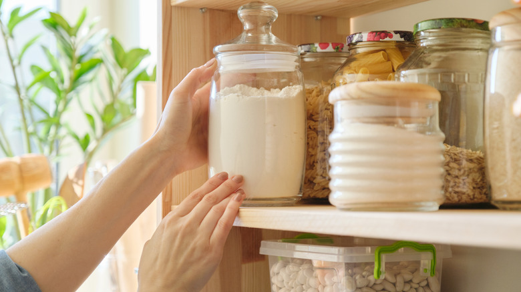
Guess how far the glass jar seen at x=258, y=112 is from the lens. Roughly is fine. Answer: approx. 102 cm
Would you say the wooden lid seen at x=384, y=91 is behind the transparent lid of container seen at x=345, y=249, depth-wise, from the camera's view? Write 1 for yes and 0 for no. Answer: 0
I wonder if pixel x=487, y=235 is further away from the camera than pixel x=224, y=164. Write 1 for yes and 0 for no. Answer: 0
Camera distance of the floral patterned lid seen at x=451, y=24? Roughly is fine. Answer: approx. 96 cm
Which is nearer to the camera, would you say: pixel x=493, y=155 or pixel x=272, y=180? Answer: pixel x=493, y=155
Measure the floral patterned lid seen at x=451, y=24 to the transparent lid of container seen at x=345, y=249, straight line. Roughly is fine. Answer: approx. 30 cm
